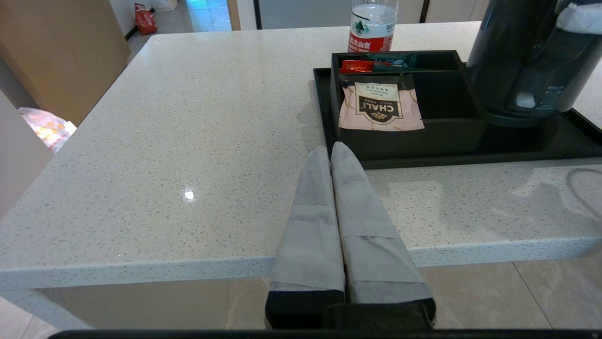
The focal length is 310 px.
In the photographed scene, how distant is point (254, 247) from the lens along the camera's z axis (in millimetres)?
299

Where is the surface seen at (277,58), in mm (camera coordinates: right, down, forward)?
(-51, -215, 585)

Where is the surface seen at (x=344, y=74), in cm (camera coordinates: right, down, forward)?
(4.6, -11.3, 35.8)

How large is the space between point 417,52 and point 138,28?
313.5 cm

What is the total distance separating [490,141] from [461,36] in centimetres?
36.5

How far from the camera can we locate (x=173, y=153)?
15.60 inches

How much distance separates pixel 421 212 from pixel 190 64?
47.8 centimetres

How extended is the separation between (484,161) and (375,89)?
161 millimetres

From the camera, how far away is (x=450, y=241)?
0.300 m

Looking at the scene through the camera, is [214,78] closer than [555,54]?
No

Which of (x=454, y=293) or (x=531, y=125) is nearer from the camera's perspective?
(x=531, y=125)

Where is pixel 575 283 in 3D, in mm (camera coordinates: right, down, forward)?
(971, 402, 1100)

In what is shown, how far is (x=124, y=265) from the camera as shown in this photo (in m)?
0.290

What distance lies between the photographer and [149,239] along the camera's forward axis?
12.06 inches

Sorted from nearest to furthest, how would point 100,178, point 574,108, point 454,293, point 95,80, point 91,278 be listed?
point 91,278
point 100,178
point 574,108
point 454,293
point 95,80

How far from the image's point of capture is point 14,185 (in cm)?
117.6

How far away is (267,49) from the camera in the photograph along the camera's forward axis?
61.4cm

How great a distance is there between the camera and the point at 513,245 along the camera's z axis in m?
0.300

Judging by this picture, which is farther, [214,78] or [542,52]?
[214,78]

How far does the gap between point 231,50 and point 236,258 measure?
1.516 feet

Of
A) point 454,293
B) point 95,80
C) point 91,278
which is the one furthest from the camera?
point 95,80

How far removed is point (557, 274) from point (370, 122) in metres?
1.253

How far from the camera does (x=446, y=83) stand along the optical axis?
0.373 m
